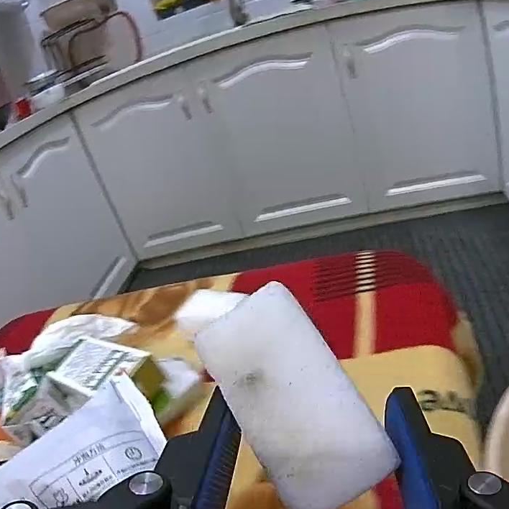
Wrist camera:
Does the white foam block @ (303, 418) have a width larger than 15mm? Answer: yes
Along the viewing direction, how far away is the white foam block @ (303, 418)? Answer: 98mm.
